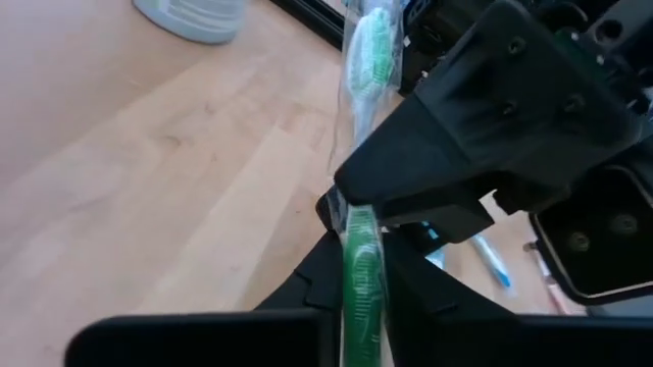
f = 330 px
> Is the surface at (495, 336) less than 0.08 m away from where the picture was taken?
yep
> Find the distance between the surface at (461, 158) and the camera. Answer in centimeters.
about 9.4 cm
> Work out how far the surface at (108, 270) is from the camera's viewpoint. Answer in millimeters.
about 177 mm
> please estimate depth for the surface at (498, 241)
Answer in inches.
about 15.9 in
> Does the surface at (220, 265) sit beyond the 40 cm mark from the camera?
nope
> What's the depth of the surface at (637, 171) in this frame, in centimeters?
about 12.1 cm
